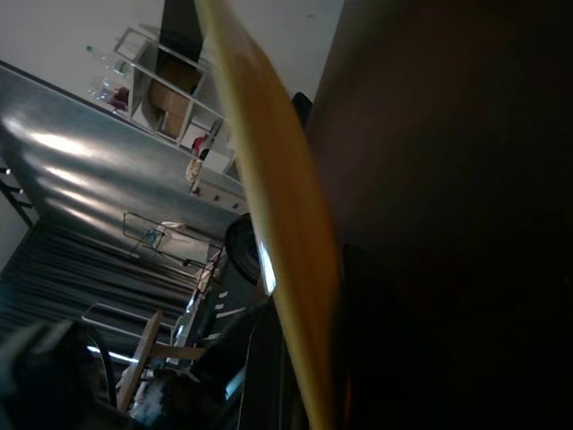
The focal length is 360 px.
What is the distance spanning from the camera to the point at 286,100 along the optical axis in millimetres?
141

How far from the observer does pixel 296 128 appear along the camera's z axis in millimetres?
141

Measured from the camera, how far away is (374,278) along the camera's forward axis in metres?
0.08

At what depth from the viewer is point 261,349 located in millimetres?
69

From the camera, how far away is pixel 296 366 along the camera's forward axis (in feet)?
0.20

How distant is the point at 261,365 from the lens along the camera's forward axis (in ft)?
0.22

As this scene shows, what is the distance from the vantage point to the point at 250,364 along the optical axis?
2.71 inches

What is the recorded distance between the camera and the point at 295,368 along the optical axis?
6.2cm

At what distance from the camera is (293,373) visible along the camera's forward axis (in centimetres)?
6.3
